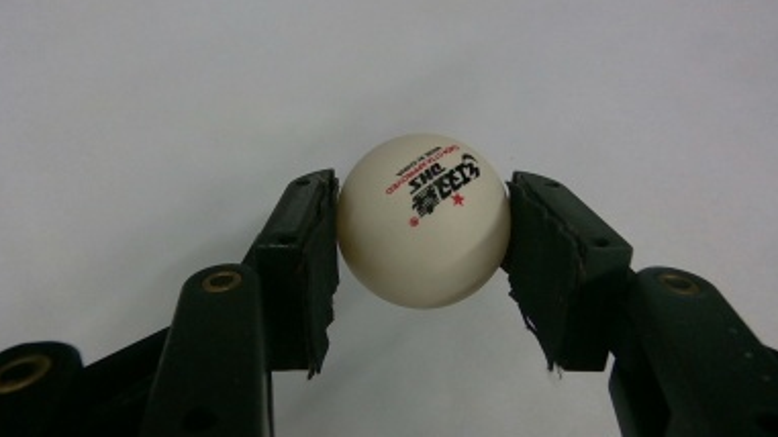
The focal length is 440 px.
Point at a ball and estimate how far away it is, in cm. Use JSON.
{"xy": [421, 207], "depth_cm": 7.9}
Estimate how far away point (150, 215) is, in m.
0.183
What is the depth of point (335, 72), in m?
0.210
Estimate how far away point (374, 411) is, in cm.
16.1
